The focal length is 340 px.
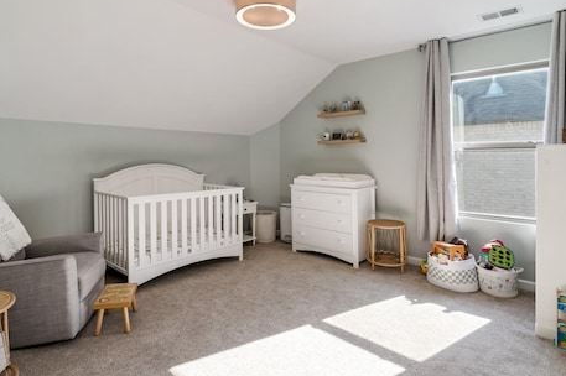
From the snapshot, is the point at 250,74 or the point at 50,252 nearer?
the point at 50,252

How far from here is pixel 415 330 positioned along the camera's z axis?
2476 millimetres

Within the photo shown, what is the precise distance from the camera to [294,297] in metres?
2.95

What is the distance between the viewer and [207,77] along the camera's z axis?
3.57m

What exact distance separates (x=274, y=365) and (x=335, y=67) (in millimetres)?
3594

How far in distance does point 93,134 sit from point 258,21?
2.15 meters

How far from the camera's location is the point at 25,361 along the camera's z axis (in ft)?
6.28

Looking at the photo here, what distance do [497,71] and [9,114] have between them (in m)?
4.46

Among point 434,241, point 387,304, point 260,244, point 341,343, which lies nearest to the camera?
point 341,343

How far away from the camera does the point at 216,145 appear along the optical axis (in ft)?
15.4

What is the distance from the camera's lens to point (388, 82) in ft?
13.0

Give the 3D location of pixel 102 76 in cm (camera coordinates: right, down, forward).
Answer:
(-163, -101, 291)

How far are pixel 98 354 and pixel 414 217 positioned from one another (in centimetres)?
323

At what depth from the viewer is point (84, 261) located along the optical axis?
2.39 meters

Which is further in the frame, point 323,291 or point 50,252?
point 323,291

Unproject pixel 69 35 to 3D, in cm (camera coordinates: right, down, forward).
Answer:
(-162, -116, 242)

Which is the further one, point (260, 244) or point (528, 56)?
point (260, 244)

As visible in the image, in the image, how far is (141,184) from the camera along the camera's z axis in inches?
148

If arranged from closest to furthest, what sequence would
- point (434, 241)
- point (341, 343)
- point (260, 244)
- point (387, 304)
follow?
point (341, 343), point (387, 304), point (434, 241), point (260, 244)

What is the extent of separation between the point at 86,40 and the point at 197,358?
8.00ft

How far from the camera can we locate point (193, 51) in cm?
313

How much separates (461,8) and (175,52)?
7.99ft

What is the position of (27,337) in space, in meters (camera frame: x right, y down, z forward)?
(-1.53, 0.89, 2.00)
